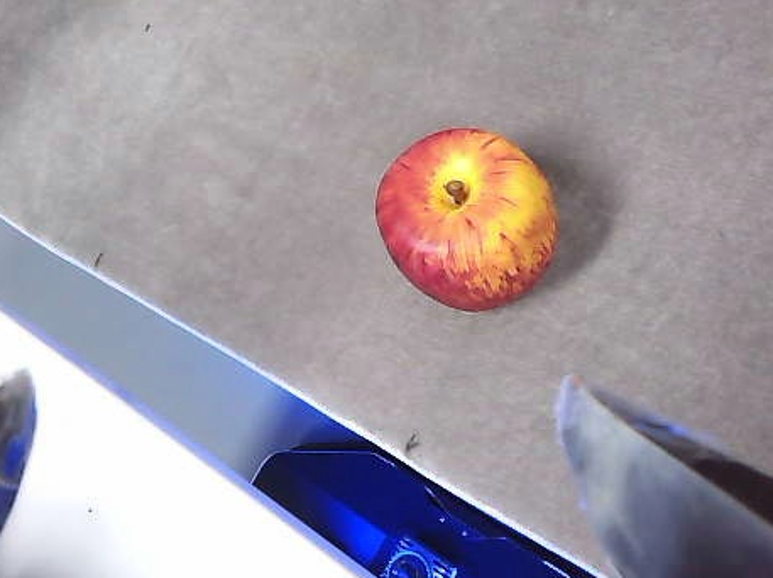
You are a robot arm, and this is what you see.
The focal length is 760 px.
Q: In the real world, how wide is the apple? Tell me briefly.
A: About 0.08 metres.
Q: Give me the range from the camera to the apple. Tell me briefly.
A: Roughly 0.29 metres from the viewpoint.
